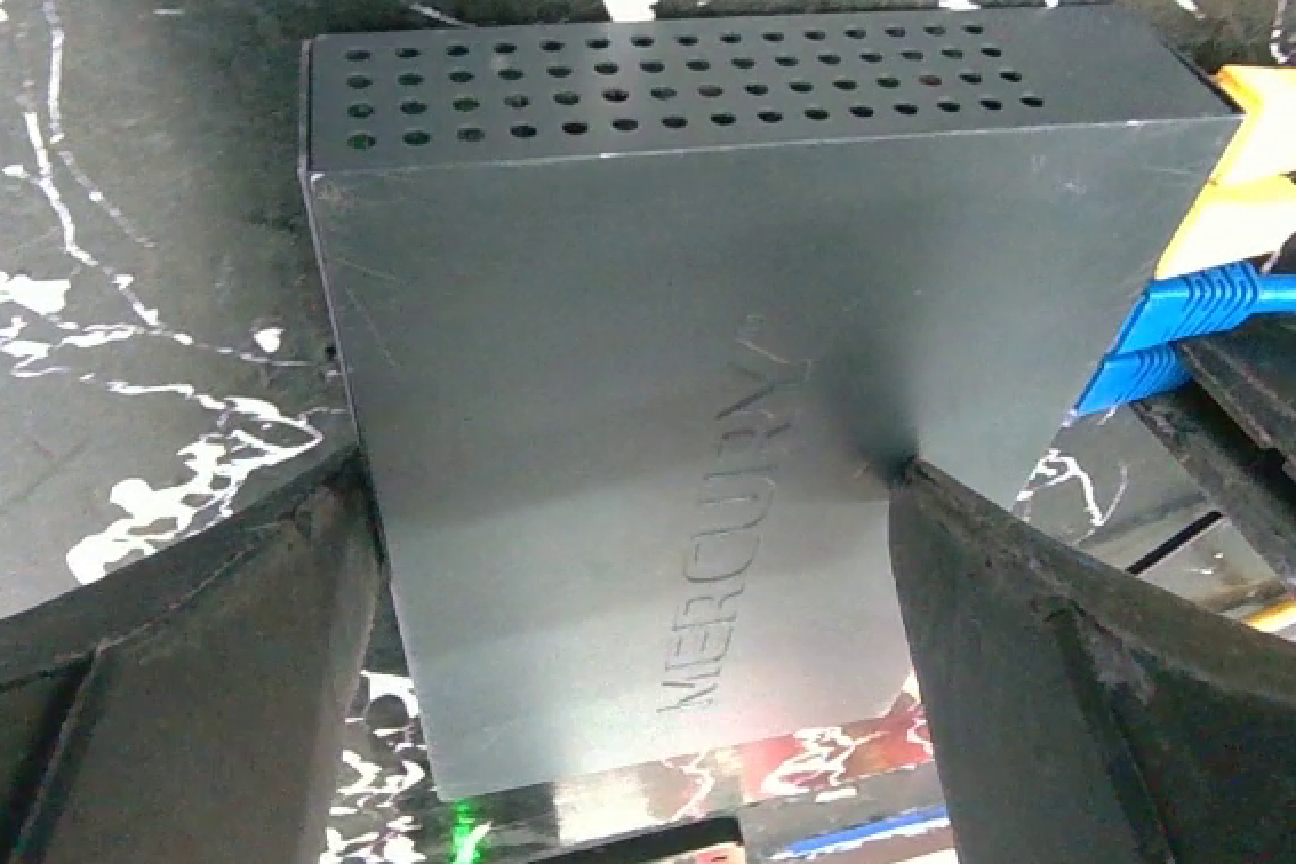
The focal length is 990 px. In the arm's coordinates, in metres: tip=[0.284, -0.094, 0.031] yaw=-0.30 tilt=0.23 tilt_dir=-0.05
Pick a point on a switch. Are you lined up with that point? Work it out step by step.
Switch: pixel (666, 318)
Where the gripper would land: (640, 467)
Error right in the image ≈ 0.000 m
Error up in the image ≈ 0.043 m
Image right, in the arm's axes = (cos(yaw), sin(yaw)) = (cos(-0.30), sin(-0.30)) = (0.955, -0.296)
Image up, in the arm's axes = (-sin(yaw), cos(yaw)) = (0.296, 0.955)
Move = error right × image right + error up × image up = 0.000 × (0.955, -0.296) + 0.043 × (0.296, 0.955) = (0.013, 0.041) m
Target = tip + move = (0.284, -0.094) + (0.013, 0.041) = (0.297, -0.053) m
Length of the move = √(0.013² + 0.041²) = 0.043 m
Lined up (within 0.02 m)? 0.043 ≥ 0.02, so no
